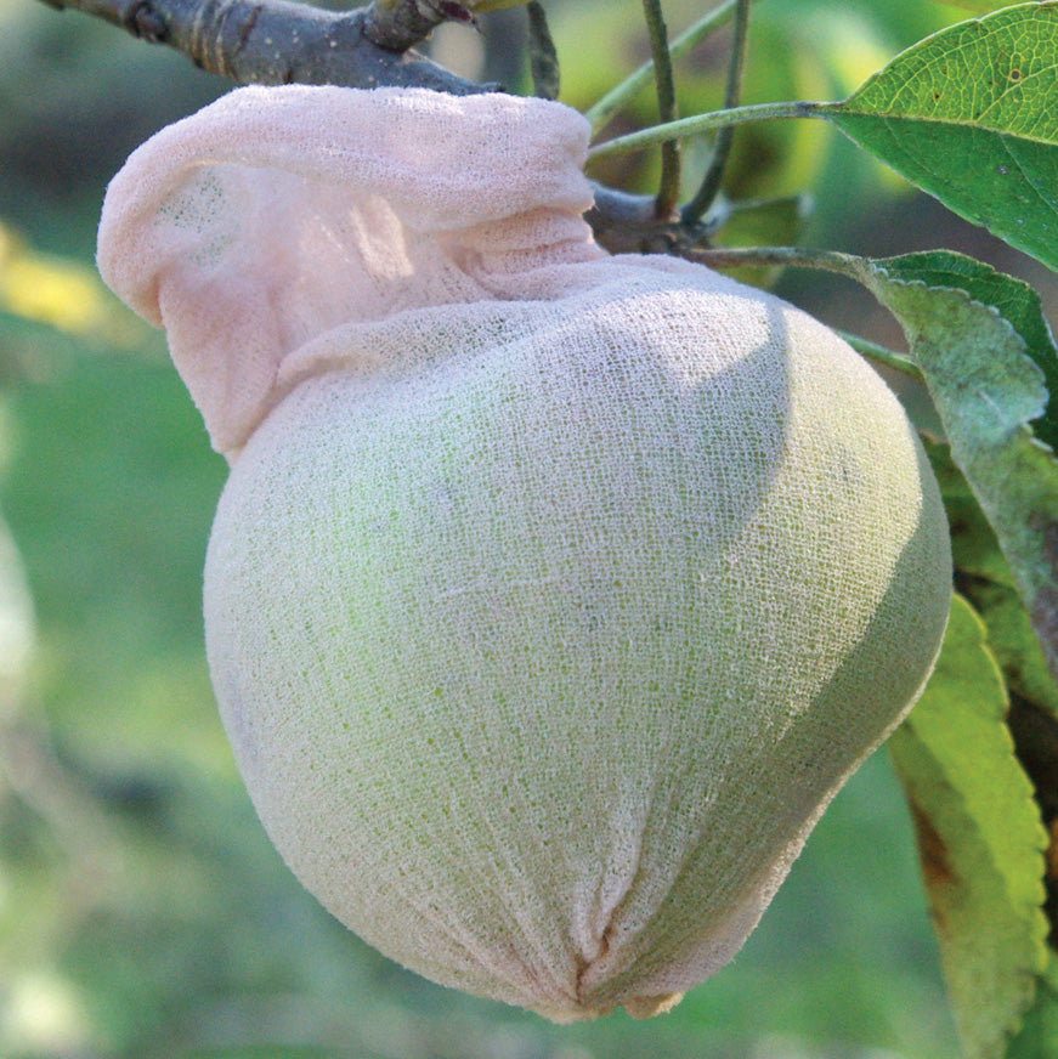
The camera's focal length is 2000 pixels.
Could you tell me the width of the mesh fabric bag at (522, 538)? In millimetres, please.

~73 mm

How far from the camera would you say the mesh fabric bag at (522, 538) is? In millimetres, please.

~196 mm

